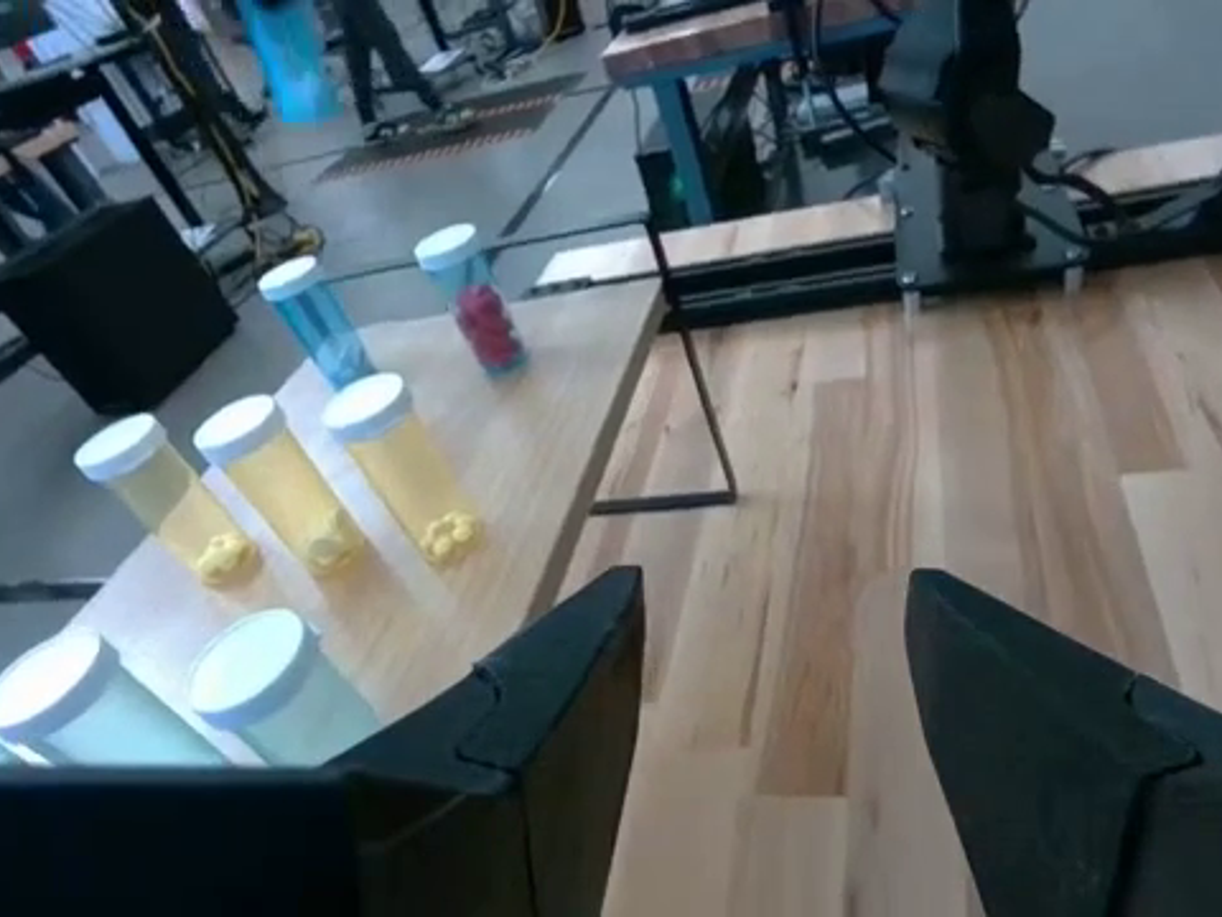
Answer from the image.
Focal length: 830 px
**Roughly how long would you say the yellow medicine bottle at (131,459) is in millimeters?**
About 68 millimetres

**Hey, how wide's the small yellow bottle at (243,436) in millimeters?**
About 23 millimetres

**longest dimension the small yellow bottle at (243,436)
Use millimeters.**
About 64 millimetres

**Before the grasp: does the yellow medicine bottle at (131,459) fit within a 12 millimetres grip aperture? Return a boolean.**
False

